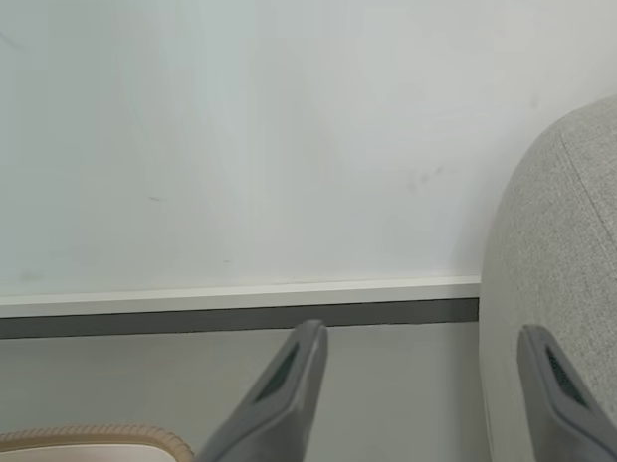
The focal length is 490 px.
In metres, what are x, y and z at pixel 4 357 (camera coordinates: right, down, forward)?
(-0.379, 0.163, 0.683)

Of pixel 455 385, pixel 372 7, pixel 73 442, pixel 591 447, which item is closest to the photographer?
pixel 591 447

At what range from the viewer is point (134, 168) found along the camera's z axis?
22.00 inches

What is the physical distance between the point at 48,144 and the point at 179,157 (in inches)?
5.04

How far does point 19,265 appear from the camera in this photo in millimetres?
663

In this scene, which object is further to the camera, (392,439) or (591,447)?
(392,439)

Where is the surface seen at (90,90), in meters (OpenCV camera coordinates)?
(-0.195, -0.125, 0.519)

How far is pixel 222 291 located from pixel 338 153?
236 millimetres

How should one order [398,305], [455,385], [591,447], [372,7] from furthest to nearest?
[398,305]
[455,385]
[372,7]
[591,447]

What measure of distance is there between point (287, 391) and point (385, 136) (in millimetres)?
425

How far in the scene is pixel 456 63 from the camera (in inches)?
17.17

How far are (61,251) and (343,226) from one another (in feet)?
1.097

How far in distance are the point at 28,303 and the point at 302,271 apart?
346 millimetres

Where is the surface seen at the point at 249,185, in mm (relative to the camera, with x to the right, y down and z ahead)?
(-59, -46, 546)

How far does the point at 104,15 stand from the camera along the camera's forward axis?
478 mm

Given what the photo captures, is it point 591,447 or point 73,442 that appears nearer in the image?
point 591,447

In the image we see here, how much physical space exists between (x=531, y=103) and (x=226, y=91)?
0.283 metres

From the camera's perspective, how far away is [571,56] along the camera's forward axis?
16.15 inches

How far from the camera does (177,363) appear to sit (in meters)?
0.623

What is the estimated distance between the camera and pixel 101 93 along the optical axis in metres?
0.518

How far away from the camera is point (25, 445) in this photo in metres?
0.374

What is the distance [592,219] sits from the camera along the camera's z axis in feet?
0.679
